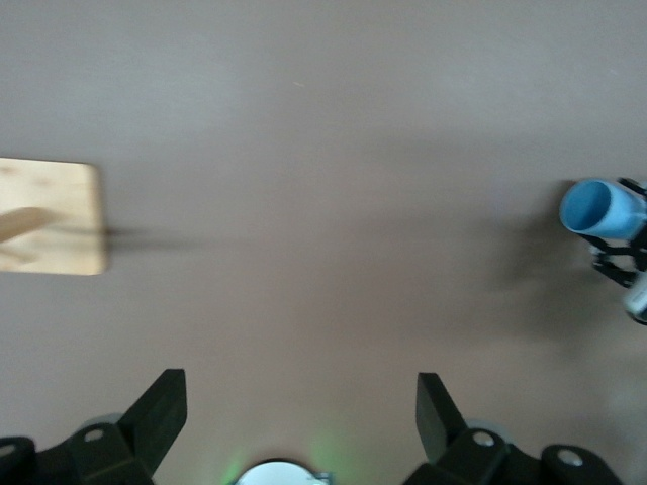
Looking through the camera, the surface at (x=465, y=332) is about 25.7 inches away.
In this image, the depth of the surface at (x=31, y=203) is roughly 20.6 inches.
The camera sees the surface at (x=259, y=30) at a depth of 19.3 inches.
The camera depth at the surface at (x=121, y=66) is 19.3 inches.
In this image, the depth of the surface at (x=510, y=35) is roughly 20.2 inches.
